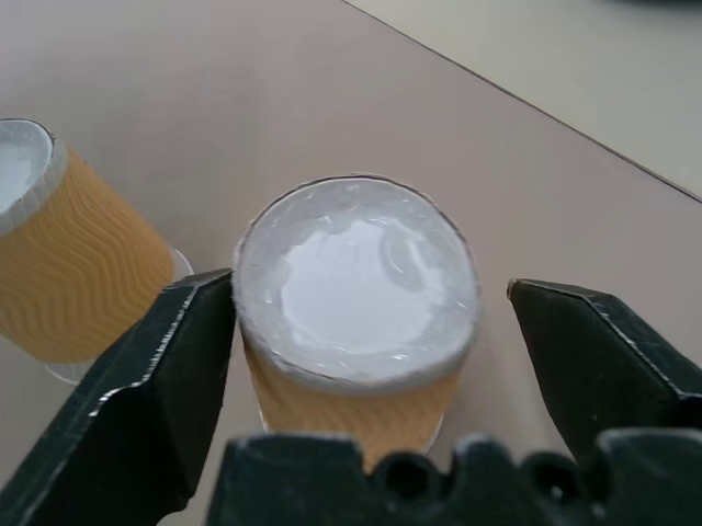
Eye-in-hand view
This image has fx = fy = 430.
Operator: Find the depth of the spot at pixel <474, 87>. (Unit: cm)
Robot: about 27.1 cm
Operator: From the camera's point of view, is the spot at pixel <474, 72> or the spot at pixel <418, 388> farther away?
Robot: the spot at pixel <474, 72>
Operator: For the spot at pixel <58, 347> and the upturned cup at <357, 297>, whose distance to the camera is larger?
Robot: the spot at pixel <58, 347>
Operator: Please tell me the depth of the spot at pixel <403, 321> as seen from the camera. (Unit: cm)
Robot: about 8.6 cm
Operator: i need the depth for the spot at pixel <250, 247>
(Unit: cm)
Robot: about 9.5 cm
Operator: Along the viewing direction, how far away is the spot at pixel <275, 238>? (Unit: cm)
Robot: about 9.7 cm
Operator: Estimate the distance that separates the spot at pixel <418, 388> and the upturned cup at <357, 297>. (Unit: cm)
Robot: about 2.1 cm
